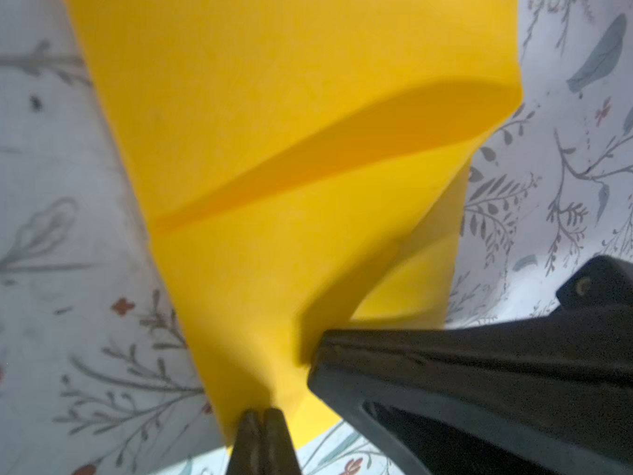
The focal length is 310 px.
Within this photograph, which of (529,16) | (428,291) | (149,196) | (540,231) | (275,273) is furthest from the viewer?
(540,231)

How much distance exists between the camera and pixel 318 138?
7.1cm

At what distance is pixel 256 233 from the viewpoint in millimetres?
68

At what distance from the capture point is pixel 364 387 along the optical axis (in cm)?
8.2

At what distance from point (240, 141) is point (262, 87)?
0.034ft

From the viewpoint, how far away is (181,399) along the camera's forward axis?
0.243 feet

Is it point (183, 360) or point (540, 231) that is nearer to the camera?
point (183, 360)

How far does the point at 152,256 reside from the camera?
2.28 inches

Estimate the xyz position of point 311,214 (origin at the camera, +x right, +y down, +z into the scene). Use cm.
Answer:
(-0.2, -0.5, 7.5)

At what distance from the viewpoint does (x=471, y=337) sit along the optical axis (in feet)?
0.279

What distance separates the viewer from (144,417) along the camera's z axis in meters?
0.069

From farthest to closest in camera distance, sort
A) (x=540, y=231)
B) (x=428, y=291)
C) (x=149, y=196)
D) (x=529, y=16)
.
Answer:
(x=540, y=231) > (x=428, y=291) > (x=529, y=16) > (x=149, y=196)

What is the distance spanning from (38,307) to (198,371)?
0.125 feet

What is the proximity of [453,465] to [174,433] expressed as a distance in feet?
0.255

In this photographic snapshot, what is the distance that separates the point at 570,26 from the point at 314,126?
0.098m

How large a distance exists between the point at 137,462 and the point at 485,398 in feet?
0.275

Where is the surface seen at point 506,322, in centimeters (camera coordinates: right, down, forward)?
(4.7, 2.1, 8.9)

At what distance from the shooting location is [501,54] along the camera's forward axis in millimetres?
98

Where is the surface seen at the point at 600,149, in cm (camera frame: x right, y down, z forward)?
(12.4, -3.6, 16.6)

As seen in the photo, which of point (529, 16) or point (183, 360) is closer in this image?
point (183, 360)

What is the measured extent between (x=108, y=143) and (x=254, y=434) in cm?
7.1

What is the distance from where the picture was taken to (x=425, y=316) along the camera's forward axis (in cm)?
12.9

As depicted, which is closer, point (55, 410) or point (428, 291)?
point (55, 410)
